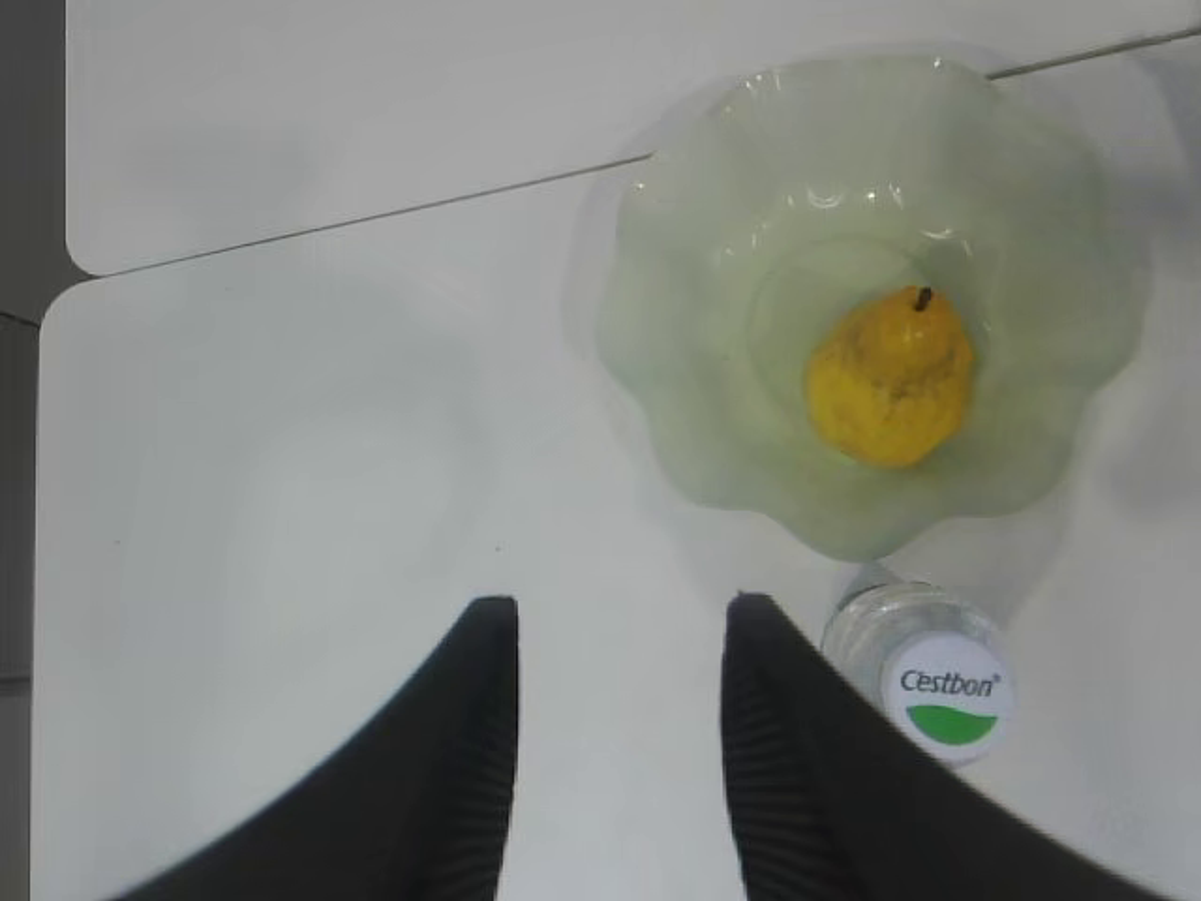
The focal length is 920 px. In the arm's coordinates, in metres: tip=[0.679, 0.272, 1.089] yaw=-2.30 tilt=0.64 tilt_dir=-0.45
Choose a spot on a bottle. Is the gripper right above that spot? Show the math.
Bottle: pixel (907, 642)
Where the gripper would land: (747, 652)
Offset right in the picture ≈ 0.050 m
Offset up in the picture ≈ 0.004 m
Picture right, in the arm's axes = (cos(yaw), sin(yaw)) = (cos(-2.30), sin(-2.30)) = (-0.666, -0.746)
Picture up, in the arm's axes = (-sin(yaw), cos(yaw)) = (0.746, -0.666)
Move = offset right × picture right + offset up × picture up = 0.050 × (-0.666, -0.746) + 0.004 × (0.746, -0.666) = (-0.030, -0.040) m
Target = tip + move = (0.679, 0.272) + (-0.030, -0.040) = (0.649, 0.232) m
Distance to move = √((-0.030)² + (-0.040)²) = 0.050 m
Lined up (within 0.02 m)? 0.050 ≥ 0.02, so no
